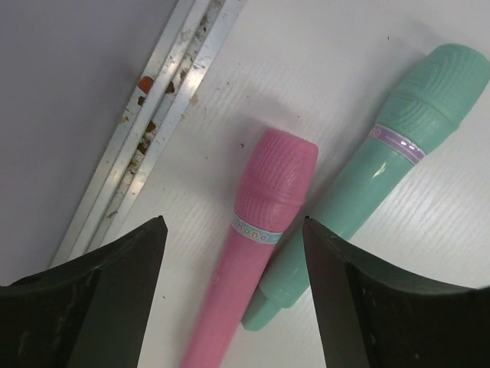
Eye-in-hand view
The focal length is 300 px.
1. Align with the mint green microphone at (424, 109): left or right?
a) left
b) right
b)
2. Is the tool tip left of the pink plastic microphone at (276, 178)?
a) No
b) Yes
b)
3. How far must the end effector move forward until its tips are level with the pink plastic microphone at (276, 178)?
a) 0.02 m
b) 0.04 m
b)
